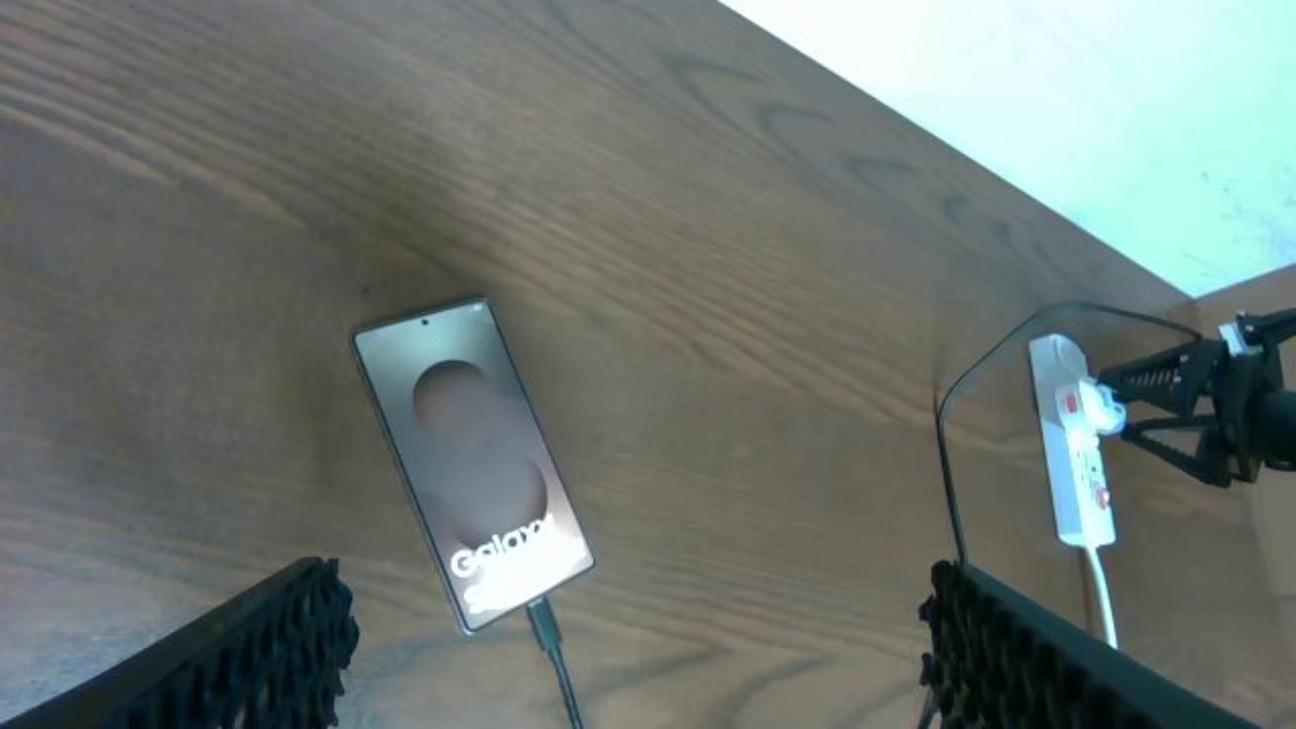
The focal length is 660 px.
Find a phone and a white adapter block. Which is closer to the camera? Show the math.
Phone: at (482, 482), depth ≈ 34.1 cm
White adapter block: at (1082, 414), depth ≈ 59.7 cm
Compare the depths: 34.1 < 59.7
Closer to the camera: phone
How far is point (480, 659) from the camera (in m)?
0.323
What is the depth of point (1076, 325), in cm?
74.4
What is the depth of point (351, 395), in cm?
32.9
